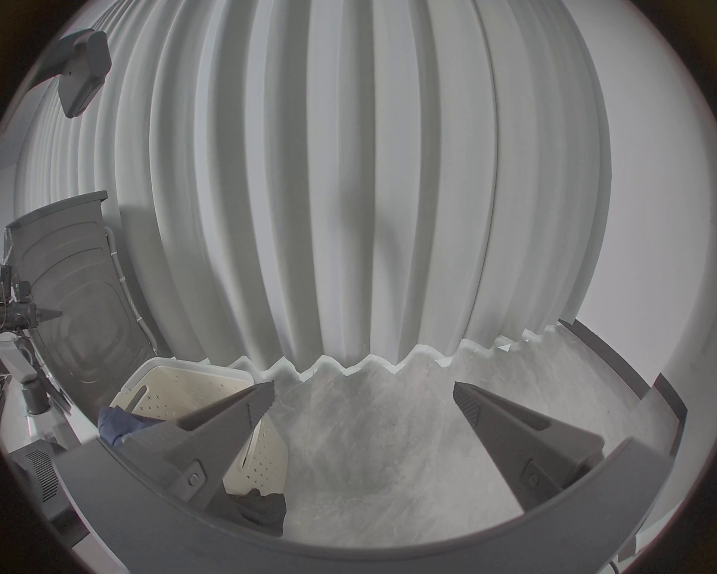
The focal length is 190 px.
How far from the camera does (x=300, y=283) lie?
2.048 feet

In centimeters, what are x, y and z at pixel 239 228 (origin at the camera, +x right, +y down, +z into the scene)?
(-37.3, -18.2, 53.4)

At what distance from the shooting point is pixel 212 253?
0.589 metres

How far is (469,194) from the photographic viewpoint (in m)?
0.537

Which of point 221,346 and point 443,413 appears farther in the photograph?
point 221,346

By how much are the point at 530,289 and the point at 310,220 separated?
97.2 centimetres

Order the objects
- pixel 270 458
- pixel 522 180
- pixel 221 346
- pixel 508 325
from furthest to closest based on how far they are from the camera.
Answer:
pixel 508 325 → pixel 221 346 → pixel 522 180 → pixel 270 458

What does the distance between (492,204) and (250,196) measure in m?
0.776

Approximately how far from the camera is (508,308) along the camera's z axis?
779 mm

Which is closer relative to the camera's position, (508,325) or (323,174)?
(323,174)

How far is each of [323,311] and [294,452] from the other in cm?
49.0

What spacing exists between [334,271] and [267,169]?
35.1 cm

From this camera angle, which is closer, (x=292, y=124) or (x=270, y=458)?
(x=270, y=458)

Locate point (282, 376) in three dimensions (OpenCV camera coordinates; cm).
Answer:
(-32.6, 38.3, 75.9)

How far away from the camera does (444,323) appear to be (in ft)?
2.494

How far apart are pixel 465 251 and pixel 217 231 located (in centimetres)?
79.7

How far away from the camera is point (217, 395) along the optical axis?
39.6cm

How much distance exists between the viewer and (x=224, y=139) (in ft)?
1.318

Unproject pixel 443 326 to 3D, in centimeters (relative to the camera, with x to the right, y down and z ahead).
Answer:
(35.4, 16.6, 76.9)

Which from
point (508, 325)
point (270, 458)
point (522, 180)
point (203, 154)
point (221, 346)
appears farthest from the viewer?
point (508, 325)

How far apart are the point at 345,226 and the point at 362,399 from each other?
0.607 metres

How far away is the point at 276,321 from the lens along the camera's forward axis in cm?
70.4

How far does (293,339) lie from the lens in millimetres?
671
